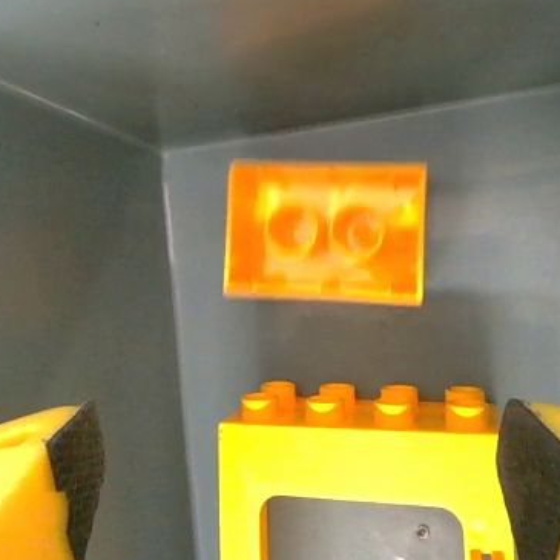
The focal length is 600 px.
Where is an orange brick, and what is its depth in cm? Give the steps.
Position in the image: (327, 230)
Edges: (228, 226), (424, 235)
Span in the image = √((424 - 228)² + (235 - 226)²) = 196 px
True span ≈ 4.7 cm
Distance from the camera = focal length × true span / span in the image = 600 × 4.7 / 196 = 14.4 cm
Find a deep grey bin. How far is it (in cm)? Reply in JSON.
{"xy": [418, 8], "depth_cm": 10.3}
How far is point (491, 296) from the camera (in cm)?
15.5
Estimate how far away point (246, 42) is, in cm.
11.0
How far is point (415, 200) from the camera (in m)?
0.143
